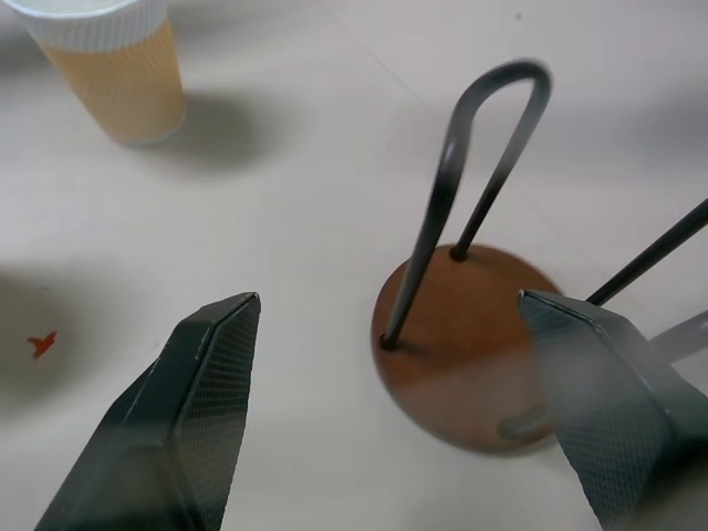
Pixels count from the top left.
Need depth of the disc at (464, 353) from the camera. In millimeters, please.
It's about 206 millimeters away.
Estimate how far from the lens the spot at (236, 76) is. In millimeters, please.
Roughly 305 millimeters.
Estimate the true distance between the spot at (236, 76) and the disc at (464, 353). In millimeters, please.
Looks like 241 millimeters.
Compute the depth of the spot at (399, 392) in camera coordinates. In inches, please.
The spot at (399, 392) sits about 7.7 inches away.
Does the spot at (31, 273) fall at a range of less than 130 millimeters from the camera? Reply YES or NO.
NO
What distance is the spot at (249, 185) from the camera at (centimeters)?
25.8 centimeters or so.
